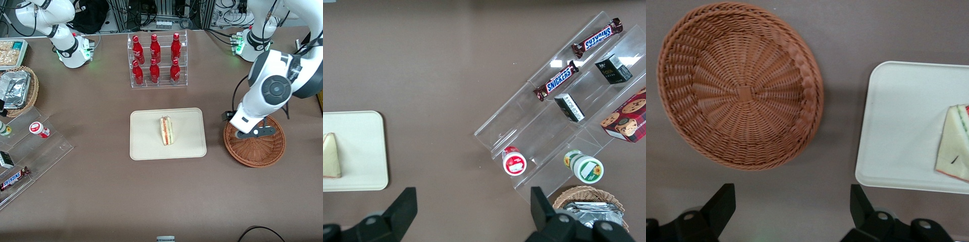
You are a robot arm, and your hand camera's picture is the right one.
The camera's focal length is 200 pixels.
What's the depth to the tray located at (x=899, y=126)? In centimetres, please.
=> Maybe 38.9 cm.
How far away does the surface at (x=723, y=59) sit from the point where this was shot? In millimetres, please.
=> Roughly 358 mm.
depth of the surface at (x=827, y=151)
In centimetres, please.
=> 42.2 cm from the camera.
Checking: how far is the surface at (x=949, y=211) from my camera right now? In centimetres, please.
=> Roughly 45.2 cm from the viewpoint.
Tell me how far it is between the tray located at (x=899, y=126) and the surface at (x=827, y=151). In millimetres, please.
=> ~153 mm
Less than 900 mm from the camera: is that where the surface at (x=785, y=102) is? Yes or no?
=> Yes.
